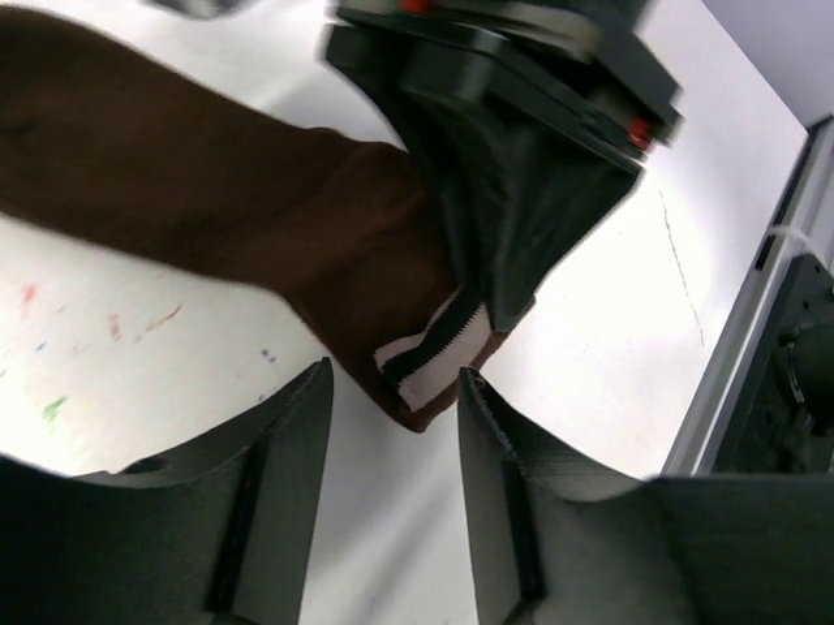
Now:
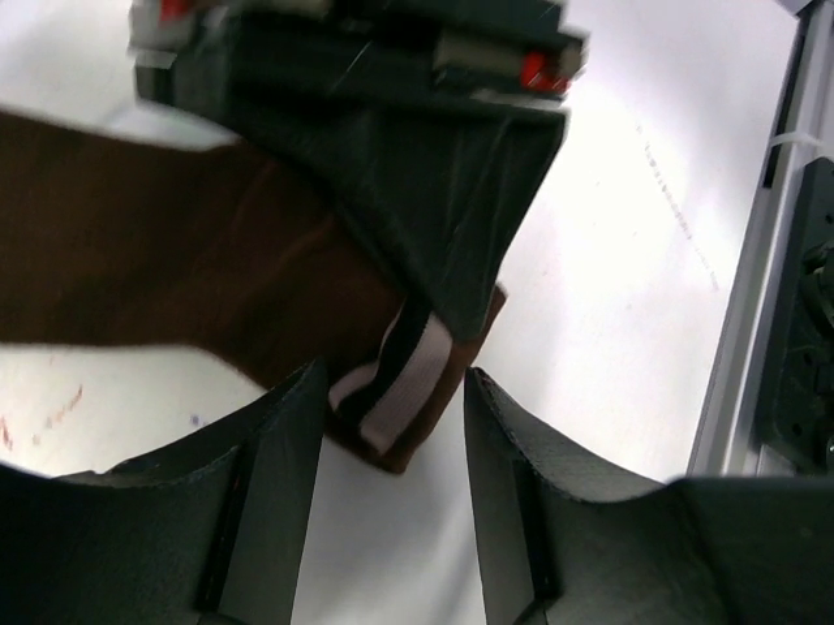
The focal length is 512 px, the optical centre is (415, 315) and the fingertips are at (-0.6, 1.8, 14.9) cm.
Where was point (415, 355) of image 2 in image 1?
[460, 334]
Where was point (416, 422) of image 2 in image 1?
[444, 393]
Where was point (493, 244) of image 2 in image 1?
[547, 257]
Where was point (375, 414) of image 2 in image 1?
[414, 379]
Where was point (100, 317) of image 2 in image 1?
[202, 249]
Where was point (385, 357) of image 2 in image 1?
[432, 331]
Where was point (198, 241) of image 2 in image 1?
[291, 203]
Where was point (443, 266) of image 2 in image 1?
[511, 265]
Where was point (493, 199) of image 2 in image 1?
[561, 221]
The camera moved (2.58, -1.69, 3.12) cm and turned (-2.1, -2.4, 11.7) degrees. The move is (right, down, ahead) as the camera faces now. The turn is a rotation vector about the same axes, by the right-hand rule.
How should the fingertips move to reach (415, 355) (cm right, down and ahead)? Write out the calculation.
In image 1: (460, 334)
Lens distortion: small
Without the rotation = (460, 334) rotated by (2.1, 2.4, -11.7) degrees = (483, 304)
Shift in x = 483 - 415 = 68 px
Pixels from centre = 483 - 415 = 68 px
Depth = (focal length * move right - pixels from centre * move ahead) / shift = (512 * 2.58 - 68 * 3.12) / 68 = (1320.96 - 212.16) / 68 = 1108.8 / 68 = 16.3 cm
Right of the camera = (x - centre x) * depth / focal length = (415 - 415) * 16.3 / 512 = 0.0 cm
Down from the camera = (y - centre y) * depth / focal length = (355 - 315) * 16.3 / 512 = 1.3 cm
Offset = (right, down, depth) - fingertips = (0.0, 1.3, 16.3) - (-0.6, 1.8, 14.9) = (0.6, -0.5, 1.4) cm
Between the fingers? maybe
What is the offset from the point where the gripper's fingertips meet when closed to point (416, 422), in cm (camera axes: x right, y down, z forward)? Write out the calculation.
In image 1: (444, 393)
Lens distortion: small
Without the rotation = (444, 393) rotated by (2.1, 2.4, -11.7) degrees = (479, 365)
Shift in x = 479 - 416 = 63 px
Pixels from centre = 479 - 415 = 64 px
Depth = (focal length * move right - pixels from centre * move ahead) / shift = (512 * 2.58 - 64 * 3.12) / 63 = (1320.96 - 199.68) / 63 = 1121.28 / 63 = 17.8 cm
Right of the camera = (x - centre x) * depth / focal length = (416 - 415) * 17.8 / 512 = 0.0 cm
Down from the camera = (y - centre y) * depth / focal length = (422 - 315) * 17.8 / 512 = 3.7 cm
Offset = (right, down, depth) - fingertips = (0.0, 3.7, 17.8) - (-0.6, 1.8, 14.9) = (0.6, 1.9, 2.9) cm
Between the fingers? no
